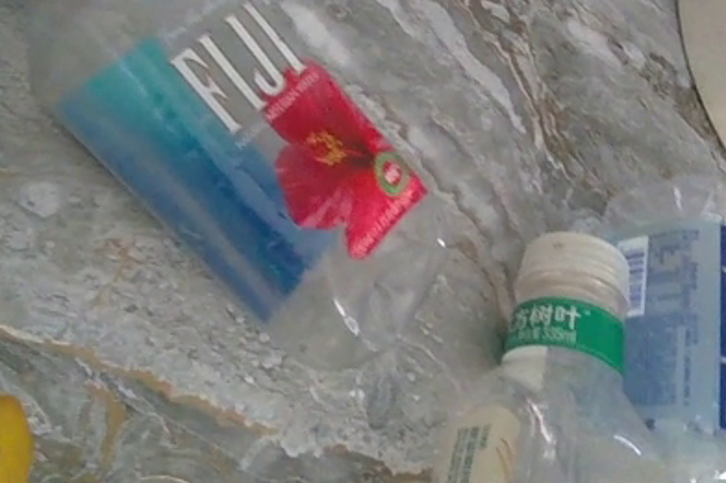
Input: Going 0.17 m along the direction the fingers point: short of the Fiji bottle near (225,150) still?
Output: No
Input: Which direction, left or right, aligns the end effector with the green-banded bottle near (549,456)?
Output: That's right.
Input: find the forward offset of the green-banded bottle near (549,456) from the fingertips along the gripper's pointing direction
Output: Roughly 83 mm ahead of the tips.
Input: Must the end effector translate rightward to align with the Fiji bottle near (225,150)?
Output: No
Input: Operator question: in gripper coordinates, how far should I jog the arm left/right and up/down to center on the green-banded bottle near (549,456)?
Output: You'd move 47 mm to the right and 95 mm down.
